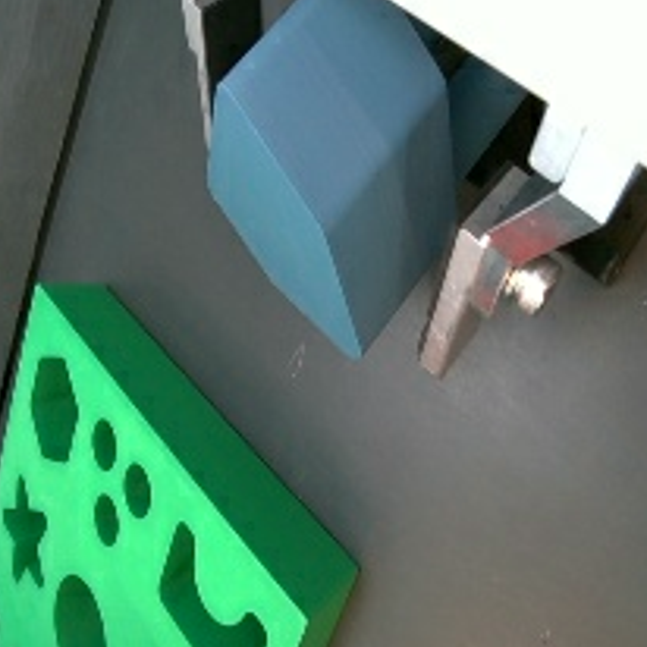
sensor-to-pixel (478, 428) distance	214 millimeters
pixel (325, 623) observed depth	228 millimeters
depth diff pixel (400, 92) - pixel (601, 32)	46 millimeters
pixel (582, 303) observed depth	194 millimeters
